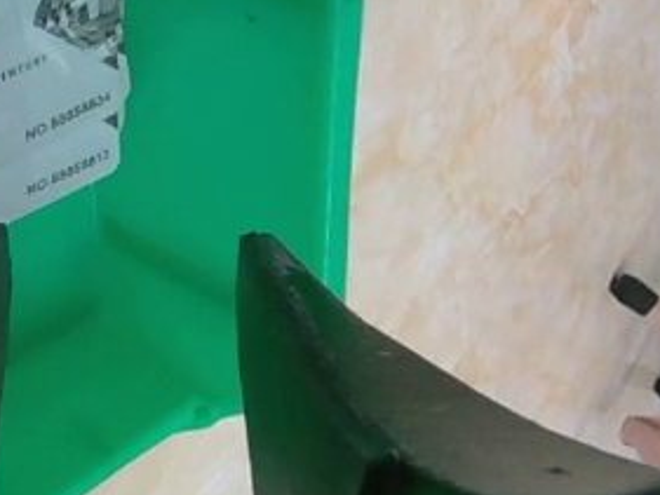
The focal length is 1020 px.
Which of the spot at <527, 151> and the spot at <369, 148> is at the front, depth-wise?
the spot at <369, 148>
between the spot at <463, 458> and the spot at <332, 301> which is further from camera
the spot at <332, 301>
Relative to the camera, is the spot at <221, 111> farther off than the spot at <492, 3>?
nope
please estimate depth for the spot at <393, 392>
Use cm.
9.3 cm
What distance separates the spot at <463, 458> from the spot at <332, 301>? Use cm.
4.3 cm
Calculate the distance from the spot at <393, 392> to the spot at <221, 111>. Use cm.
14.4 cm
